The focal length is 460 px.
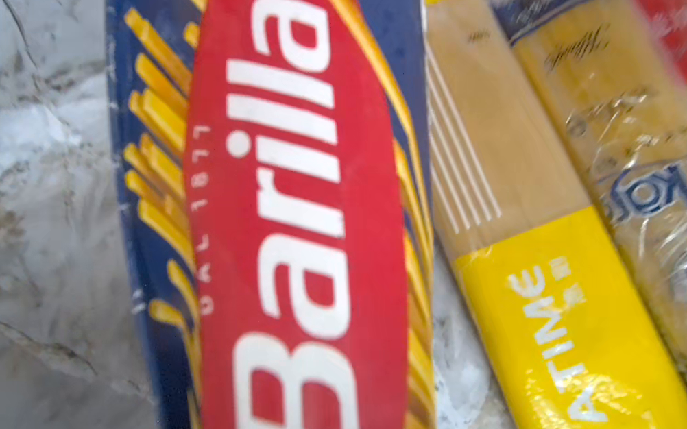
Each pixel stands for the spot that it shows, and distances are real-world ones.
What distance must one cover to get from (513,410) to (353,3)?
8.30 inches

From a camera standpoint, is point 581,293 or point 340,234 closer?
point 340,234

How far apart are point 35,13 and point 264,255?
11.41 inches

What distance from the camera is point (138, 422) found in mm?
219

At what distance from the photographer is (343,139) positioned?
0.221 feet

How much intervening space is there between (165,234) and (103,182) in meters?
0.21

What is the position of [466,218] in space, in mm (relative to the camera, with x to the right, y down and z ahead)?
(61, 1, 235)

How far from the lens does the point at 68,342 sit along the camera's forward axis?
222mm

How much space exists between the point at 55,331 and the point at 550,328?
0.781 feet

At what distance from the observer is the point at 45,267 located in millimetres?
228

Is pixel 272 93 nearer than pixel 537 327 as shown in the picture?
Yes

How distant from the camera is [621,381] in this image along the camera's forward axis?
0.746 ft

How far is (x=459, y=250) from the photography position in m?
0.24

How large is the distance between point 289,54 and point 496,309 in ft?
0.62

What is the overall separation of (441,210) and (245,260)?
0.19 metres

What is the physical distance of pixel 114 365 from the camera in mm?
223

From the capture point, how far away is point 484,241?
0.23 m

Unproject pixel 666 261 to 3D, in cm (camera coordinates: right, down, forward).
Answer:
(15.5, 2.0, 23.4)

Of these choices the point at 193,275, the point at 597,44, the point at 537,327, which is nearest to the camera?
the point at 193,275

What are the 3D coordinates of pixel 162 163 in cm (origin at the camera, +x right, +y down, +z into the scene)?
(-2.7, -0.7, 6.6)

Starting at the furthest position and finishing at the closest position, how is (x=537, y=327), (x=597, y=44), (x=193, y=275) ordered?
(x=597, y=44) > (x=537, y=327) > (x=193, y=275)

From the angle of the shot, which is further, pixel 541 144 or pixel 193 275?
pixel 541 144

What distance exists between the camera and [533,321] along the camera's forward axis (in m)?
0.23
